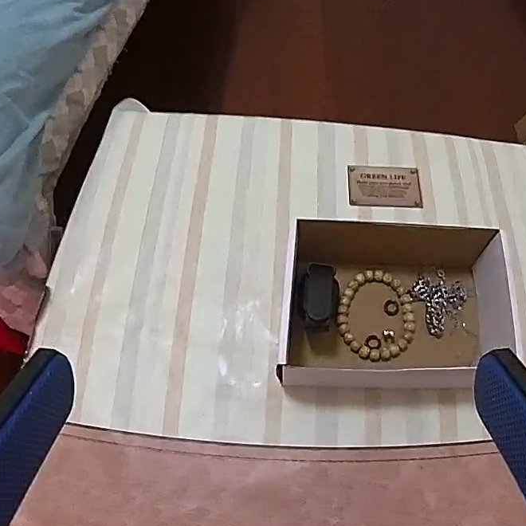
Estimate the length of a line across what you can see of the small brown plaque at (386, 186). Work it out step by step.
Actual size ≈ 7.5 cm
Edges: (348, 185), (420, 187)
Apparent size = √((420 - 348)² + (187 - 185)²) = 72 px
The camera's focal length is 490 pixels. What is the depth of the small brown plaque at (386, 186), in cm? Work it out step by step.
Distance = focal length × actual size / apparent size = 490 × 7.5 / 72 = 51.0 cm
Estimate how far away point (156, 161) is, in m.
0.512
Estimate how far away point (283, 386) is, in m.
0.384
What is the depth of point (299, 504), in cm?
33.1
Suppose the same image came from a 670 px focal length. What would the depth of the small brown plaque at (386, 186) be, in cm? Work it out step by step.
Distance = focal length × actual size / apparent size = 670 × 7.5 / 72 = 69.8 cm
